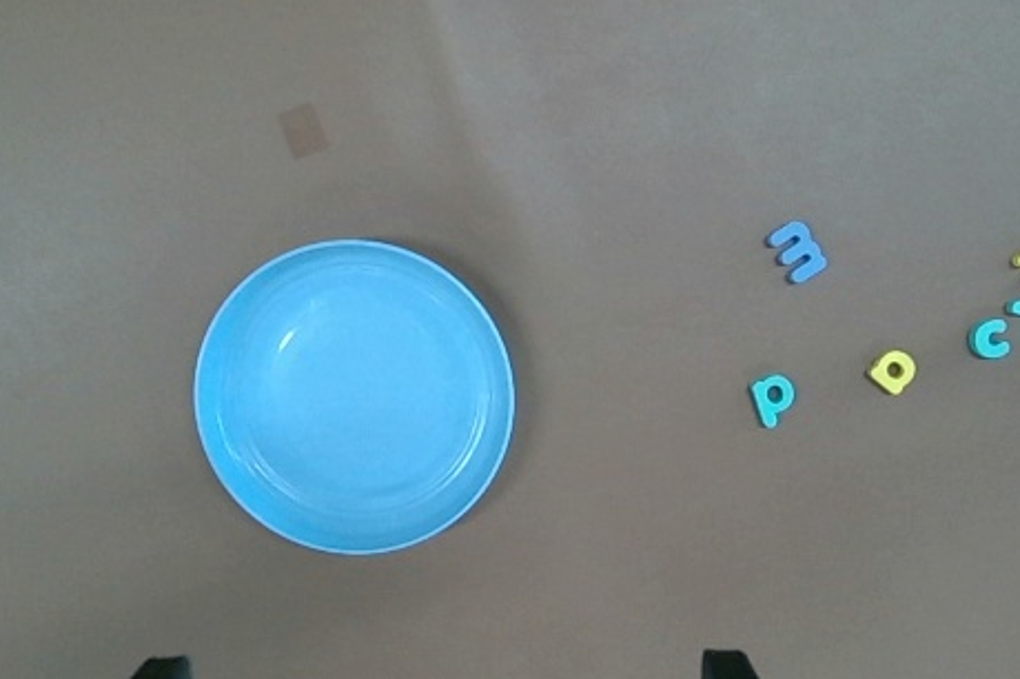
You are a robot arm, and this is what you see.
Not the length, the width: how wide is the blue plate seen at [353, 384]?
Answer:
0.196 meters
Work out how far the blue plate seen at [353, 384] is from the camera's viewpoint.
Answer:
0.548 meters
